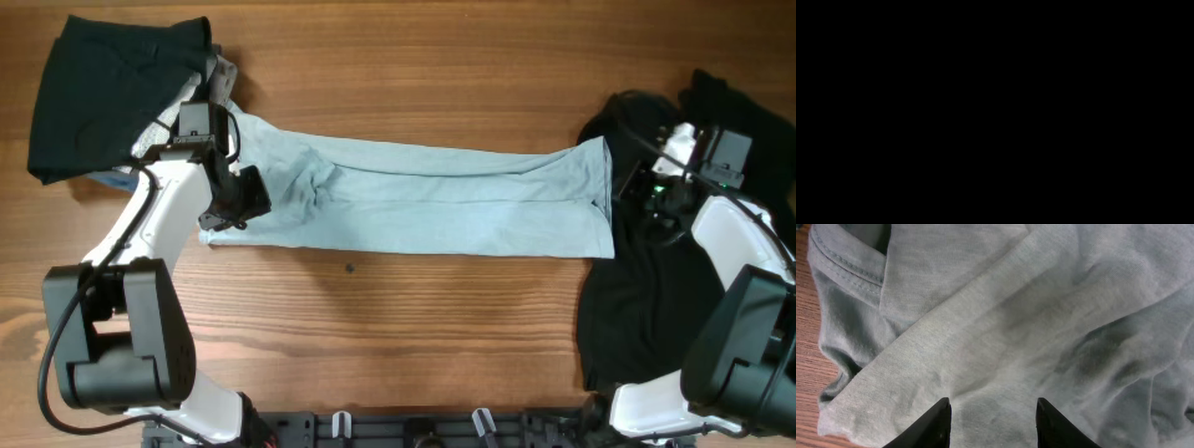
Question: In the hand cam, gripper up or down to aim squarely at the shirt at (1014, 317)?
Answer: Up.

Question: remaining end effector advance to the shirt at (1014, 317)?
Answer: Roughly 5 centimetres.

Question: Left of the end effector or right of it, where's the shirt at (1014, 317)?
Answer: Right.

